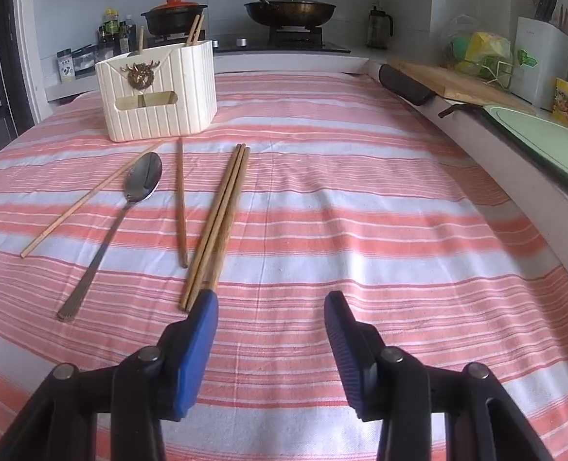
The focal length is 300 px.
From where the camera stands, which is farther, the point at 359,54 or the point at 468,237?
the point at 359,54

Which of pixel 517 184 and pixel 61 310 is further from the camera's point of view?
pixel 517 184

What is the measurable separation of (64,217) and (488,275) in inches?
15.01

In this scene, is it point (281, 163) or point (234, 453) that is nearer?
point (234, 453)

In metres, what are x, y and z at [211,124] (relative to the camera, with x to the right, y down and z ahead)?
(-0.106, -0.157, 0.412)

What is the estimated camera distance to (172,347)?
8.0cm

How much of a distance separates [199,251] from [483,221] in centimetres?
25.7

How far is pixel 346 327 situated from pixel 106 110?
0.427 meters

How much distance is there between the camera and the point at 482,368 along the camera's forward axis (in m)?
0.066

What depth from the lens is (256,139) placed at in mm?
365

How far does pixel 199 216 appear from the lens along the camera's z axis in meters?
0.246

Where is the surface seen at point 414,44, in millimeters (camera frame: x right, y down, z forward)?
(463, -637, 821)

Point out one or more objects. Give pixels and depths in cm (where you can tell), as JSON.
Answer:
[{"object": "single chopstick", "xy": [180, 202], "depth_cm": 25.9}, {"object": "green board", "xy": [567, 154]}, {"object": "orange-lidded pot", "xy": [174, 15], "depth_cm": 77.8}, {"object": "wooden cutting board", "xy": [459, 81]}, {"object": "metal spoon", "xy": [143, 179], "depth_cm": 27.2}, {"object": "cream utensil holder", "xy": [158, 97], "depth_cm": 34.7}]

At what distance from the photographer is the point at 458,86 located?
0.397 metres

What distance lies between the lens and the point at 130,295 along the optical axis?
0.177 meters

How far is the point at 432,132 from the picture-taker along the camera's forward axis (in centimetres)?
41.7

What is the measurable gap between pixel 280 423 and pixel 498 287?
0.179m

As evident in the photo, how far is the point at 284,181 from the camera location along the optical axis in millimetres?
290
